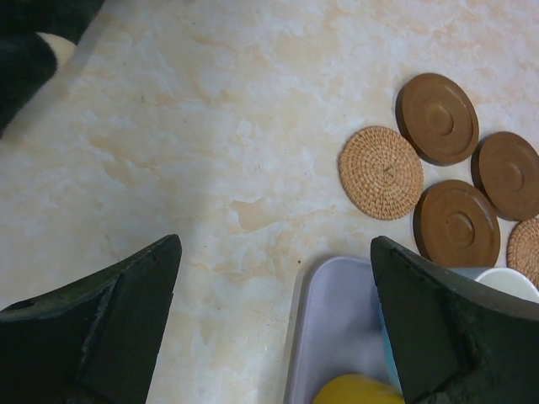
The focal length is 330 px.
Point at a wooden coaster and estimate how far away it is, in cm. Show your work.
Position in the image: (436, 118)
Opposite edges: (407, 82), (469, 155)
Span in the image = sqrt((469 - 407)^2 + (155 - 82)^2) = 96 px
Real span ≈ 10.7 cm
Distance from the camera = focal length * real span / span in the image = 330 * 10.7 / 96 = 36.8 cm
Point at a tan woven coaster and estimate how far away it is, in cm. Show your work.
Position in the image: (381, 170)
Opposite edges: (349, 141), (413, 206)
Span in the image = sqrt((413 - 349)^2 + (206 - 141)^2) = 91 px
Real span ≈ 9.5 cm
Distance from the camera = focal length * real span / span in the image = 330 * 9.5 / 91 = 34.5 cm
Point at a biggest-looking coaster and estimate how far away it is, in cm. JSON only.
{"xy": [456, 222], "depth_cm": 34.9}
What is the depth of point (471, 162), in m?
0.380
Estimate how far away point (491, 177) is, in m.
0.373
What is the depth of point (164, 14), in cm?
29.4
